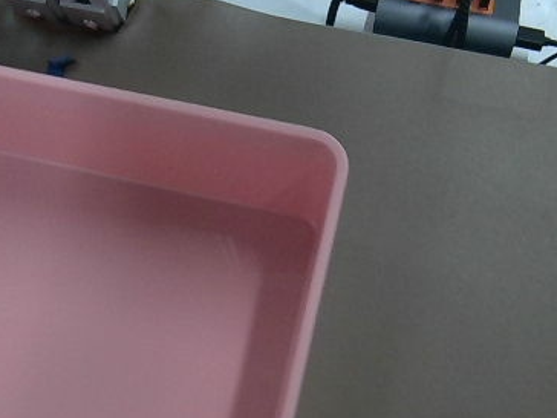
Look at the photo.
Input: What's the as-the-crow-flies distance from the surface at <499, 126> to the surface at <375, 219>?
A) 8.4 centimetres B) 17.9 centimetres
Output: A
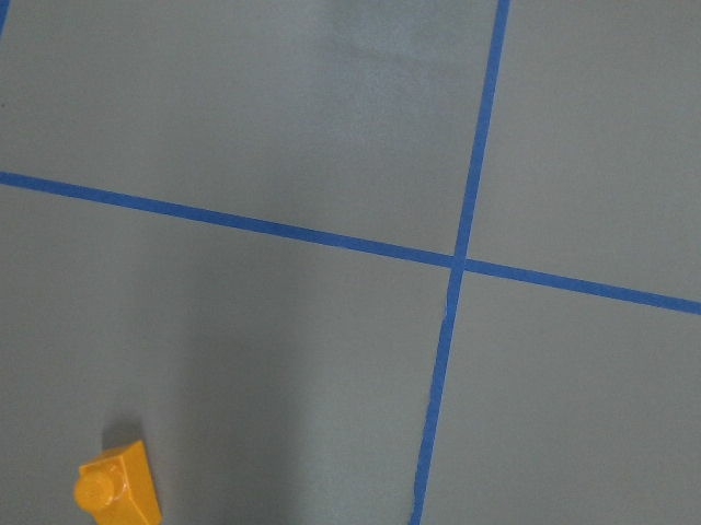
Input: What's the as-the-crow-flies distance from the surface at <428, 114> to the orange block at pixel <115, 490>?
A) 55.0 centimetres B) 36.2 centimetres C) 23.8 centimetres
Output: B
